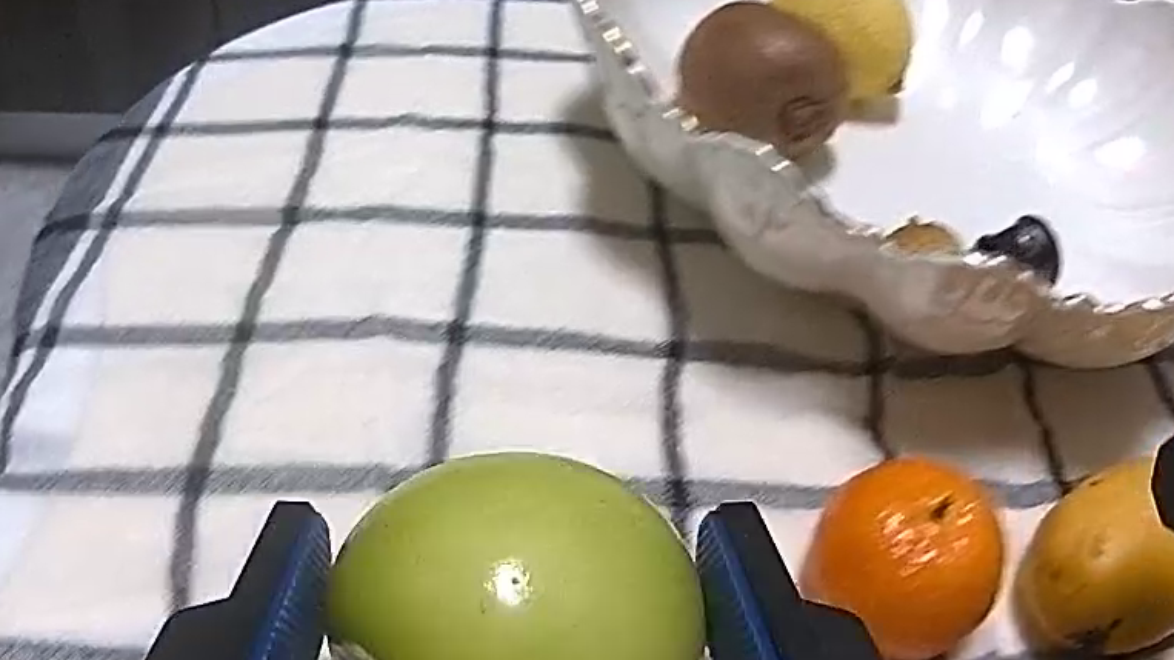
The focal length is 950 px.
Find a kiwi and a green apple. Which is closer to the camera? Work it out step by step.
Kiwi: at (757, 68), depth ≈ 30.0 cm
Green apple: at (510, 602), depth ≈ 9.7 cm
Depths: 9.7 < 30.0
Answer: green apple
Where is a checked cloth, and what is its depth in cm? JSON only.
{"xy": [373, 242], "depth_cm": 29.9}
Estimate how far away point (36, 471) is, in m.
0.22
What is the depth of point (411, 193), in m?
0.32
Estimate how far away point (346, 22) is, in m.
0.41
